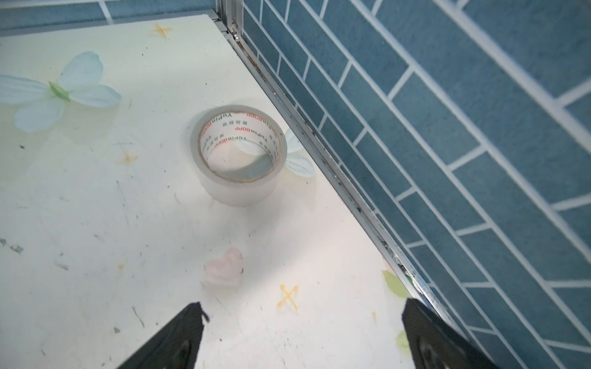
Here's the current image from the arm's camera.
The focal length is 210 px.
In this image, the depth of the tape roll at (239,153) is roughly 258 mm.
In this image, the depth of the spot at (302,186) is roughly 264 mm.
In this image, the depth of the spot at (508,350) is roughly 247 mm.
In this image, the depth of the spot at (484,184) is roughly 196 mm.
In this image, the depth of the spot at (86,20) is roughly 281 mm.
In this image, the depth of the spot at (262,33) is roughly 370 mm.
